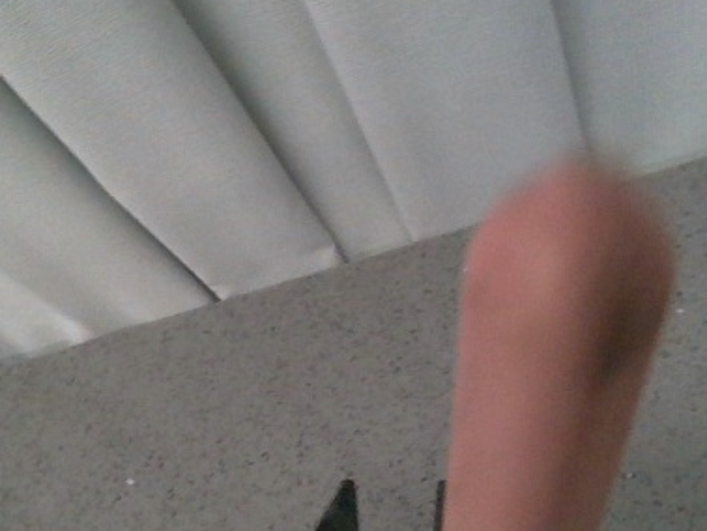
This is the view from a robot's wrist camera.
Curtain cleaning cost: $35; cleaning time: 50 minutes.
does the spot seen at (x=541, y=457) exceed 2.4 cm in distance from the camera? yep
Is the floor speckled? Yes, the floor has small speckles.
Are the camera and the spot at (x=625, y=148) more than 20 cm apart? yep
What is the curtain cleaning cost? The curtain cleaning cost is $35.
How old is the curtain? Can't tell from the photo.
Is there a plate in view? No, there is no plate in view.
